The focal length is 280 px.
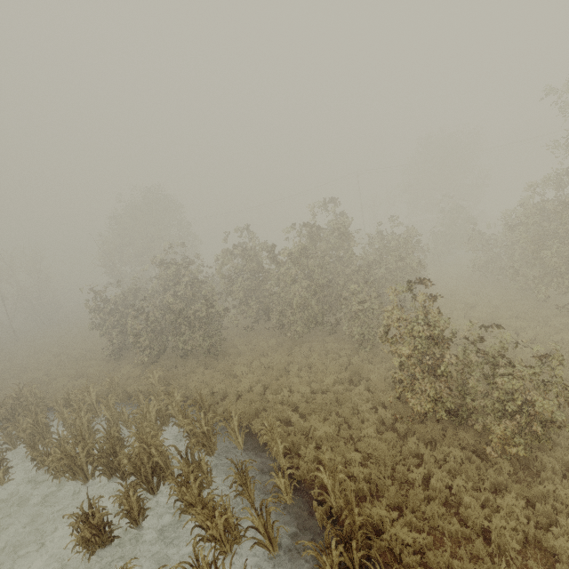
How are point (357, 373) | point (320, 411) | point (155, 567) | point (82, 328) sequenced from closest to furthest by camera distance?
point (155, 567) → point (320, 411) → point (357, 373) → point (82, 328)

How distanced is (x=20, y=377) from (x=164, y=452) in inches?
723

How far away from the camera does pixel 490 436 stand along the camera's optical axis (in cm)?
713

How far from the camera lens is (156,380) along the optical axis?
13.7 meters

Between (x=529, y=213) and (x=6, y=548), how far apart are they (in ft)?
76.3

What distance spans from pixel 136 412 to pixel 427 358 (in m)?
10.3

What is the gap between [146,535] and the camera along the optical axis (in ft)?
25.1

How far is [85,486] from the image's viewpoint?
976cm

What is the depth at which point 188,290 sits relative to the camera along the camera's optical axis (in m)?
17.5

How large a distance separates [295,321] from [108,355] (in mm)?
14145

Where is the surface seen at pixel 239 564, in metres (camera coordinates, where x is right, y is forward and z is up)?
(-1.01, 6.41, -6.32)

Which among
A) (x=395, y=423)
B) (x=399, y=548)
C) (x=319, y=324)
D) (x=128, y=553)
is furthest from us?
(x=319, y=324)

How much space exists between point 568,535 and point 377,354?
825cm

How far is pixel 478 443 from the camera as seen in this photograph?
7547 millimetres

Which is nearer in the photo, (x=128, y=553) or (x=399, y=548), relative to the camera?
(x=399, y=548)

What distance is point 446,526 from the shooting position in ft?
19.5

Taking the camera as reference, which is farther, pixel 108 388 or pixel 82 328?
pixel 82 328

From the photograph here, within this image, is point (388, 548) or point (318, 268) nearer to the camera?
point (388, 548)

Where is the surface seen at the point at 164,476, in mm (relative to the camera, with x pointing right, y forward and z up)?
(-3784, 8938, -6019)

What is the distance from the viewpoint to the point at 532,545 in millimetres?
5535

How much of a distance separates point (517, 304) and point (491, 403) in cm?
996

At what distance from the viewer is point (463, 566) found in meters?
5.23
